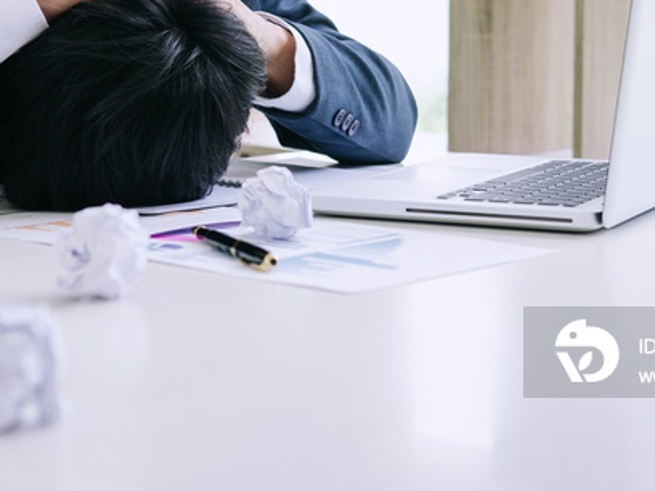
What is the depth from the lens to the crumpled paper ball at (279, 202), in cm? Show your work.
Opposite edges: (237, 202), (311, 202)
Physical size across the line of sight ≈ 5.7 cm
Size in pixels = 311 − 237 = 74 px
Focal length ≈ 1200 px
Depth = focal length × physical size ÷ size in pixels = 1200 × 5.7 ÷ 74 = 92.4 cm
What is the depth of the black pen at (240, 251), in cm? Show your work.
Opposite edges: (192, 229), (276, 265)
Physical size across the line of sight ≈ 6.5 cm
Size in pixels = √((276 − 192)² + (265 − 229)²) = 91 px
Depth = focal length × physical size ÷ size in pixels = 1200 × 6.5 ÷ 91 = 85.7 cm
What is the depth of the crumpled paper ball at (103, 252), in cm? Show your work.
Opposite edges: (104, 205), (104, 300)
Physical size across the line of sight ≈ 5.9 cm
Size in pixels = 300 − 205 = 95 px
Depth = focal length × physical size ÷ size in pixels = 1200 × 5.9 ÷ 95 = 74.5 cm
